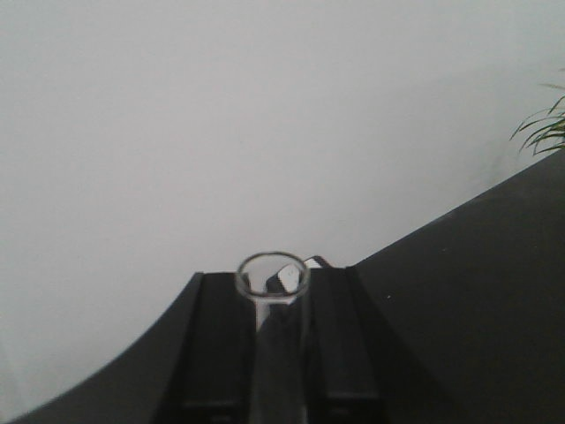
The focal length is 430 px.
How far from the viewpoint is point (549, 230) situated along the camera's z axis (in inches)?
40.81

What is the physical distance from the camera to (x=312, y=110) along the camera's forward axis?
90.7cm

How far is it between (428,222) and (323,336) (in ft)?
3.966

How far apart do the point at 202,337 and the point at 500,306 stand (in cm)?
78.0

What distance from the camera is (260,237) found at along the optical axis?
0.825 m

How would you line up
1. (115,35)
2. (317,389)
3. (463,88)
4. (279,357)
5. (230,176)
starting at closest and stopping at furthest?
(317,389) < (279,357) < (115,35) < (230,176) < (463,88)

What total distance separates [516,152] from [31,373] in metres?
1.640

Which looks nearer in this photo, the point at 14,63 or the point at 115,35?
the point at 14,63

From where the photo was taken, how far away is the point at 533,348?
622 millimetres

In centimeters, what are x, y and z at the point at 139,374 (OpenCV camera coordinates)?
(-2.4, 3.2, 7.7)

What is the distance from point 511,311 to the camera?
72.4 centimetres

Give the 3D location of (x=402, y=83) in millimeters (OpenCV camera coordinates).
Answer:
(325, -282, 1117)

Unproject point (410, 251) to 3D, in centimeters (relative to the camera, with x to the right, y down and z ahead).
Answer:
(32.4, 13.7, 104.2)

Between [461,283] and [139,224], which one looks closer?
[139,224]

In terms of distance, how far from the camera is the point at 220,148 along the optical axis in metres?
0.758

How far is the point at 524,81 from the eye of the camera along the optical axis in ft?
5.387

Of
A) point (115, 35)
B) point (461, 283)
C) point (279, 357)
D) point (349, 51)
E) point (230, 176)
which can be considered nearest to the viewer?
point (279, 357)

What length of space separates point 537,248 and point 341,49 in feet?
1.986

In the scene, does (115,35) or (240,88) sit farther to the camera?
(240,88)

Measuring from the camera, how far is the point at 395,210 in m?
1.116

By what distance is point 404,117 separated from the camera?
1.128m

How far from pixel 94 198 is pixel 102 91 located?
0.153 metres

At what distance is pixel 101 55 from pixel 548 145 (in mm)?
1617
